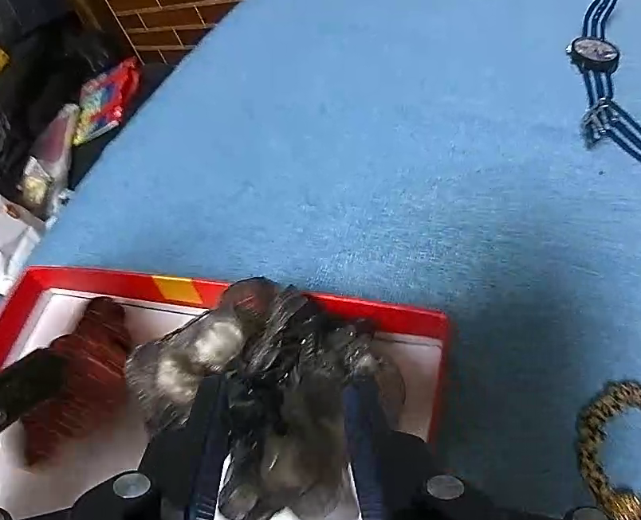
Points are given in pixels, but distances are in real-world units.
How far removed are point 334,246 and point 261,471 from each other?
0.481 ft

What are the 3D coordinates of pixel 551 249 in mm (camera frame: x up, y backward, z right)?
(6, -234, 120)

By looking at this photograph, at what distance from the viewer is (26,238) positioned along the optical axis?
0.771 metres

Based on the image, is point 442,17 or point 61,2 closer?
point 442,17

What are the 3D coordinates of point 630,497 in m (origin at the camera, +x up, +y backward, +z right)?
(-0.094, -0.151, 0.127)

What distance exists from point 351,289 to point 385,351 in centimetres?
5.0

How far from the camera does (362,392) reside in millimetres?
113

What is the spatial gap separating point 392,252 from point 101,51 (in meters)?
1.078

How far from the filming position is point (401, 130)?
31.4 cm

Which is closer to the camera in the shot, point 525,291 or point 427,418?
point 427,418

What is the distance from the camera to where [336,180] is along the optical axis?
30.1cm

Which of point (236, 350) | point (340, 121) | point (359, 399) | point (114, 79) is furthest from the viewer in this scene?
point (114, 79)

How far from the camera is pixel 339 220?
11.06 inches

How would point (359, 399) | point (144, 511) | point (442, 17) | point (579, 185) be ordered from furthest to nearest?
point (442, 17)
point (579, 185)
point (359, 399)
point (144, 511)

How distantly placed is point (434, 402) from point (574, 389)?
2.70 inches

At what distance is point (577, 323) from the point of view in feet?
0.678

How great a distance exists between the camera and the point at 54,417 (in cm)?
19.9

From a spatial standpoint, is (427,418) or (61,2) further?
(61,2)

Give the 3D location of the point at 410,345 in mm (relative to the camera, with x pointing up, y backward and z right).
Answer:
(-37, -212, 40)

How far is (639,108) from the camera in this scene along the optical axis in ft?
0.901

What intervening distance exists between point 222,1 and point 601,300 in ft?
2.758

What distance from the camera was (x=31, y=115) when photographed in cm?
86.7

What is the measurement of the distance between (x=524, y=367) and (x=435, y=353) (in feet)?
0.138
